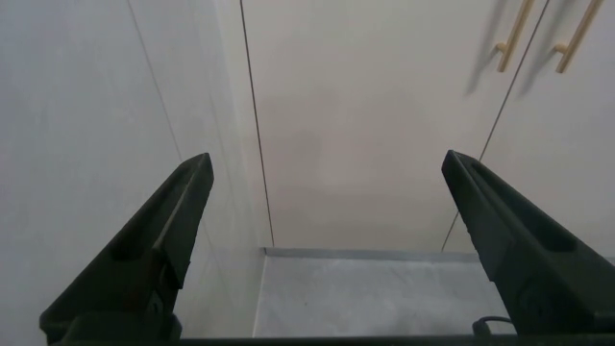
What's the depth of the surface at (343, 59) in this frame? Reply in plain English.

The surface at (343, 59) appears at a camera distance of 409 mm.

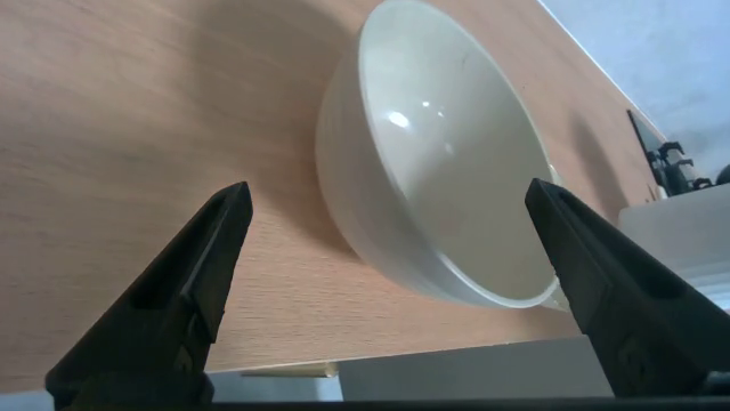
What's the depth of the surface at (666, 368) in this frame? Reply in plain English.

The surface at (666, 368) appears at a camera distance of 69 mm.

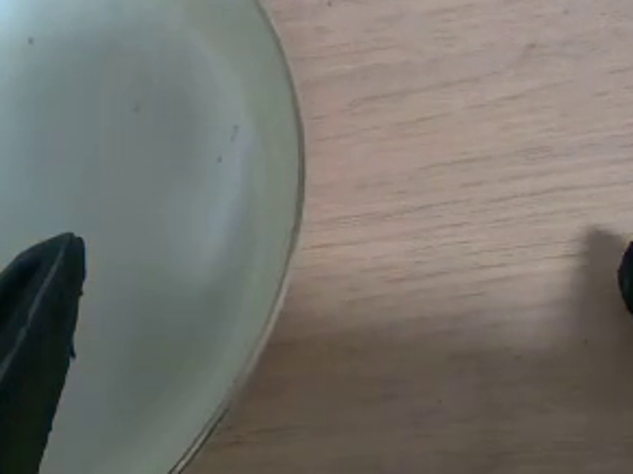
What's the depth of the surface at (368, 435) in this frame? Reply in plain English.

The surface at (368, 435) appears at a camera distance of 129 mm.

